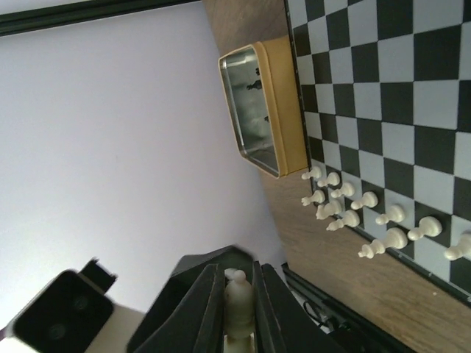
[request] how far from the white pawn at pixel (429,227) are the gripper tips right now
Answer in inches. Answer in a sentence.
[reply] The Euclidean distance from the gripper fingertips to the white pawn at pixel (429,227) is 8 in.
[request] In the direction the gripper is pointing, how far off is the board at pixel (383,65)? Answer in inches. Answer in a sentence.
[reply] The approach depth from the fingertips to the board at pixel (383,65) is about 7 in.
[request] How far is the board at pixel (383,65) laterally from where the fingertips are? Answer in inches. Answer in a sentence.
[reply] The sideways correction needed to align the end effector with the board at pixel (383,65) is 4 in right.
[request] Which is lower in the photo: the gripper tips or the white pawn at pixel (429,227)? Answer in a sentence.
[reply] The gripper tips are lower in the photo.
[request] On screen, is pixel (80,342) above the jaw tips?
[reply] No.
